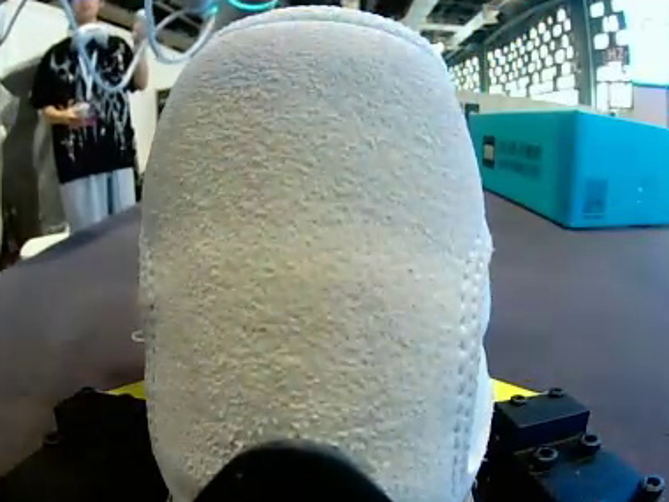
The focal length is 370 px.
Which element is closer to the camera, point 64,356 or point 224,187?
point 224,187

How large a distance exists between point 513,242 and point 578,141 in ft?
0.501

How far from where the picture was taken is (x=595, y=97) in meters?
4.459

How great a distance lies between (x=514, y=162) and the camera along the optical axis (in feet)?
1.669

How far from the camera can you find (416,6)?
18.773 feet

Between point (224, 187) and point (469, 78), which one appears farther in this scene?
point (469, 78)

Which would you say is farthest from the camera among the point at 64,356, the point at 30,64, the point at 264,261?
the point at 30,64

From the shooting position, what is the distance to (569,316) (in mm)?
201

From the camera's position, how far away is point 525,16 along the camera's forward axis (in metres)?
5.287

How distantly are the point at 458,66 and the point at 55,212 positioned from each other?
23.272 ft

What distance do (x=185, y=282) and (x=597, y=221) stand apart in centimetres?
47.7

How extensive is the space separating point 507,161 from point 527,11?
23.626 feet

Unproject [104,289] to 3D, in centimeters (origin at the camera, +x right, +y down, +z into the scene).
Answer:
(-18.3, 3.3, 25.5)

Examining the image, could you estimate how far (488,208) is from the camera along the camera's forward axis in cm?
48.7

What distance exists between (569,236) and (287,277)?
0.404 metres

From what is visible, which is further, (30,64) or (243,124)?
(30,64)

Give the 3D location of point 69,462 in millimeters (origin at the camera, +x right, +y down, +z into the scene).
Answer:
(-51, 42, 50)

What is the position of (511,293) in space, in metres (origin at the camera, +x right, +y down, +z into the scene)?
(0.125, 0.031, 0.241)

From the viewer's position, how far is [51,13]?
6.463 feet

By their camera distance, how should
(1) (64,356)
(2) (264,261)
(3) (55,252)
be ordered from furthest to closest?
(3) (55,252)
(1) (64,356)
(2) (264,261)

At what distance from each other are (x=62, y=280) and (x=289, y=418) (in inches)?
12.71

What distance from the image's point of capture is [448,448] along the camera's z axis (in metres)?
0.050

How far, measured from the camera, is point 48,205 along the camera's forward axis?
2.069 meters
